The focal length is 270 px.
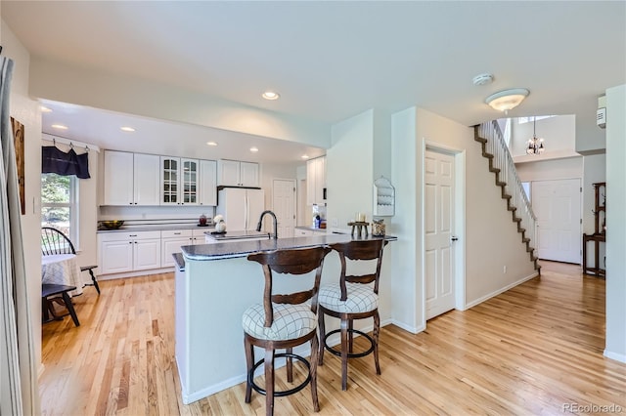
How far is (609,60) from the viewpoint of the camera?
193 cm

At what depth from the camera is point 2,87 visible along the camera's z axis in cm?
105

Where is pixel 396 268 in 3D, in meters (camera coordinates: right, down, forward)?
(0.94, 0.67, 3.02)

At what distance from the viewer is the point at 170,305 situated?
3566mm

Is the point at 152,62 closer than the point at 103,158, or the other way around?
the point at 152,62

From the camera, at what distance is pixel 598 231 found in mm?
5105

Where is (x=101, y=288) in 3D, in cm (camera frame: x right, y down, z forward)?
(-334, 127, 425)

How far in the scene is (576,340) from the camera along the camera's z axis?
2654mm

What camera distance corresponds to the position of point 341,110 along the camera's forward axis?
9.66 feet

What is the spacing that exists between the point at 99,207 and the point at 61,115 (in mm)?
2395

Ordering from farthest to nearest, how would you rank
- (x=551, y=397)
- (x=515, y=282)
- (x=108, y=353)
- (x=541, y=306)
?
(x=515, y=282), (x=541, y=306), (x=108, y=353), (x=551, y=397)

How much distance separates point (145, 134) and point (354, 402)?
4.12 m

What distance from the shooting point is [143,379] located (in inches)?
80.5

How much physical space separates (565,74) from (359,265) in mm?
2342

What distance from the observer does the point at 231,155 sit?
5.42 metres

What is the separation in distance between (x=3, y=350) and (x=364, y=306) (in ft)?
6.03

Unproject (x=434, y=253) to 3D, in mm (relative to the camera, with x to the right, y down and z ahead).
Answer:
(1440, 538, 3186)

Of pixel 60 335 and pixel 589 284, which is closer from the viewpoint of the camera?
pixel 60 335

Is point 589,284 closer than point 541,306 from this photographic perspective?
No

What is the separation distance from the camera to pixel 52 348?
2473 millimetres

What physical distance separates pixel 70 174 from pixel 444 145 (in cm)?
540

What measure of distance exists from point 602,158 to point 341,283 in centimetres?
616

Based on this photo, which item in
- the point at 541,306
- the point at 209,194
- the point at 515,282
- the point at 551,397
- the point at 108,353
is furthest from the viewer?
the point at 209,194
